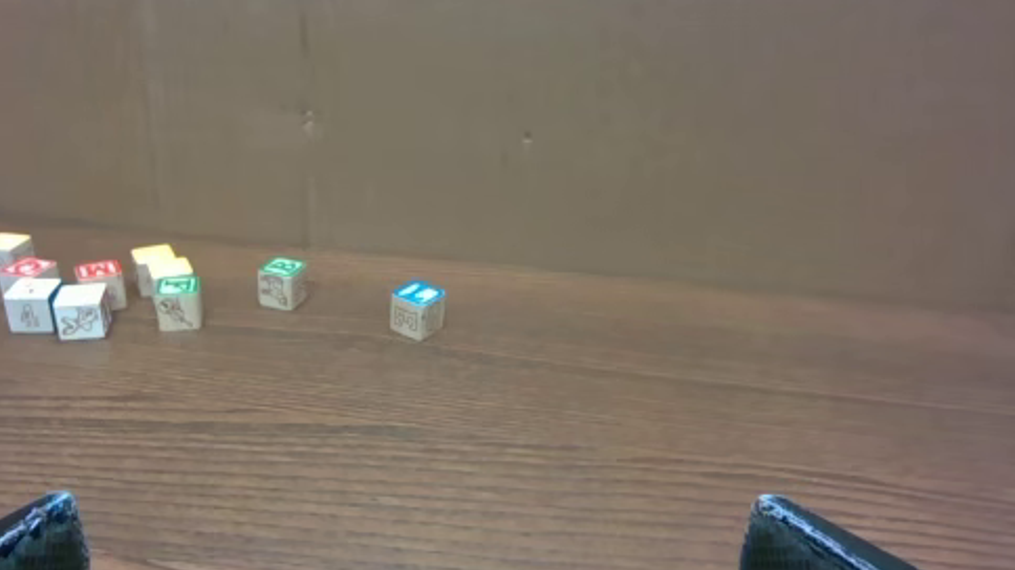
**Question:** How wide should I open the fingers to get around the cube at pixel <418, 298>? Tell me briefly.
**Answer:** Close to 38 mm.

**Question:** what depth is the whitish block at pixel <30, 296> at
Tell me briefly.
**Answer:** That's 473 mm.

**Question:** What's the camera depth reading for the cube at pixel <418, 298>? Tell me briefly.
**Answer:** Approximately 492 mm.

